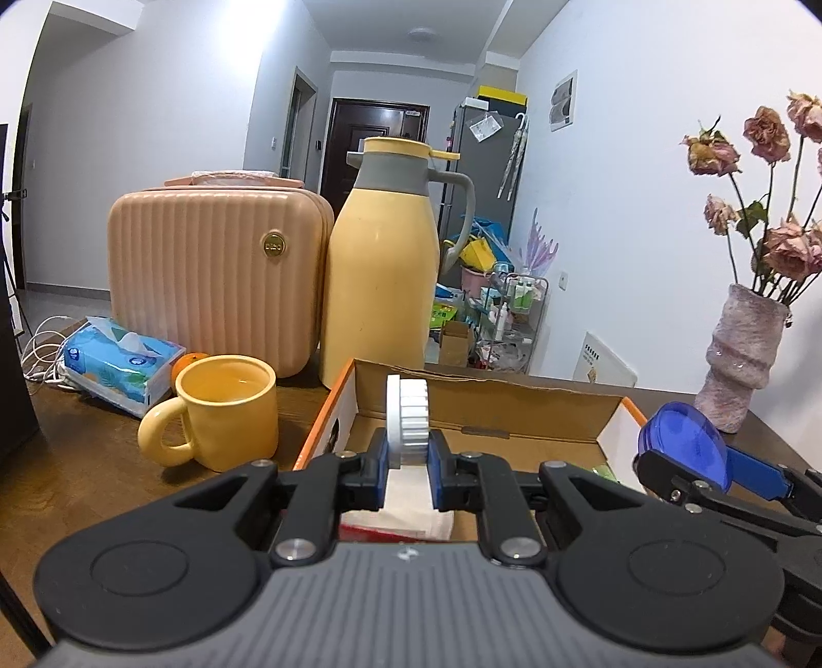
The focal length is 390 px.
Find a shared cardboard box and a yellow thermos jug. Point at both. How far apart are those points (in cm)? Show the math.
Shared cardboard box: at (518, 423), depth ≈ 42.2 cm
Yellow thermos jug: at (384, 267), depth ≈ 41.5 cm
Gap in the image plane ≈ 23.1 cm
Depth gap = 42.2 − 41.5 = 0.7 cm
Distance = √(gap in the image plane² + depth gap²) = √(23.1² + 0.7²) = 23.1 cm
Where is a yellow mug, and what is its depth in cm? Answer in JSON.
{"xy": [232, 437], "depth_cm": 29.3}
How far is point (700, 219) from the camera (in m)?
0.816
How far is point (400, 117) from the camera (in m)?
4.003
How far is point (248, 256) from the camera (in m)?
0.396
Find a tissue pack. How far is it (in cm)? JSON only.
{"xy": [124, 367], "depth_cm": 32.2}
